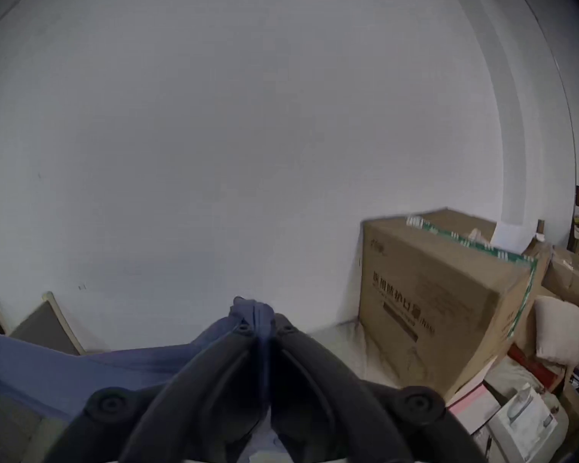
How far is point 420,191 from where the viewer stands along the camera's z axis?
2.753 feet

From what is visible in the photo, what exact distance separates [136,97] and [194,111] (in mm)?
235

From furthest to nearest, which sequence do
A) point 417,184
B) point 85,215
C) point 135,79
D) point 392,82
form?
point 417,184
point 392,82
point 85,215
point 135,79

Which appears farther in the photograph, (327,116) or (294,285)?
(294,285)

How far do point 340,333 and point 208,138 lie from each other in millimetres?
948

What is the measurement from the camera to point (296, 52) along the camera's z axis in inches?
23.35

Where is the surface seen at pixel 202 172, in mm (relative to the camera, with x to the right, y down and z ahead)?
(-282, -194, 649)

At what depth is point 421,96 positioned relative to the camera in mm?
713

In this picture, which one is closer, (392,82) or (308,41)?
(308,41)

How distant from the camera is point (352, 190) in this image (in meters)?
0.78

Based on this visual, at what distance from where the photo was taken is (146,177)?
0.60m

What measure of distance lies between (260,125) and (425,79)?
0.79 meters

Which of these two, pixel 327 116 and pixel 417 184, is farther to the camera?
pixel 417 184

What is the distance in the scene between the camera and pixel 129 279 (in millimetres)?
679

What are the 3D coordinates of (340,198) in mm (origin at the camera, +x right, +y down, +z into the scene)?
(191, -119, 781)

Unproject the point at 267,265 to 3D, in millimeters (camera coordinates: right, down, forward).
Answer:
(-79, 126, 790)

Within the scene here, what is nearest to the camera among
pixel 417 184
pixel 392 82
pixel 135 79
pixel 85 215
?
pixel 135 79

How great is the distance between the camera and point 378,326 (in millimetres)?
795

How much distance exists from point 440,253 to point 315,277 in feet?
1.58

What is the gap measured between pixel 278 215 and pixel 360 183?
1.090 ft

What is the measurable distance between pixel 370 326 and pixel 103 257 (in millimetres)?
1151

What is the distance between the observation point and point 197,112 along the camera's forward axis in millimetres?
589

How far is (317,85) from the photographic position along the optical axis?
643 millimetres
